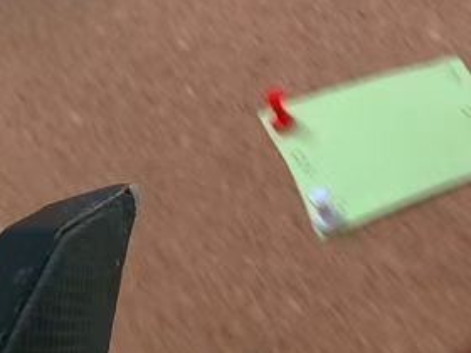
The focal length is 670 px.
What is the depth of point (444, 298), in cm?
18.0
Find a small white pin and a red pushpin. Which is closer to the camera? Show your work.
Small white pin: at (327, 216), depth ~ 19.6 cm
Red pushpin: at (281, 118), depth ~ 21.9 cm
Comparison: 19.6 < 21.9
Closer: small white pin
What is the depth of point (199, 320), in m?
0.18
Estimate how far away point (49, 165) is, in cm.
21.8
